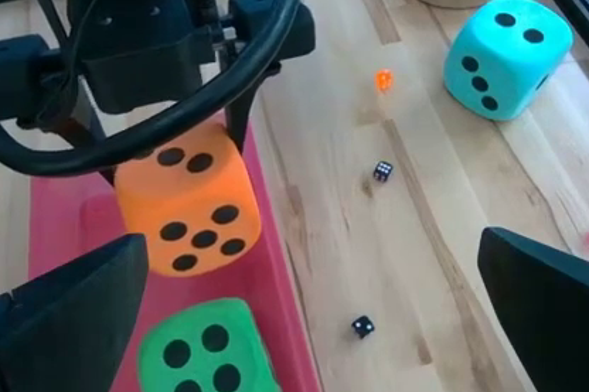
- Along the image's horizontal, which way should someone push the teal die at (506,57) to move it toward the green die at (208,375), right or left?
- left
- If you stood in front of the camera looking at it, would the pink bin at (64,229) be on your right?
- yes
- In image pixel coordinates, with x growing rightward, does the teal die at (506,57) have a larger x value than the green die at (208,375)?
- yes
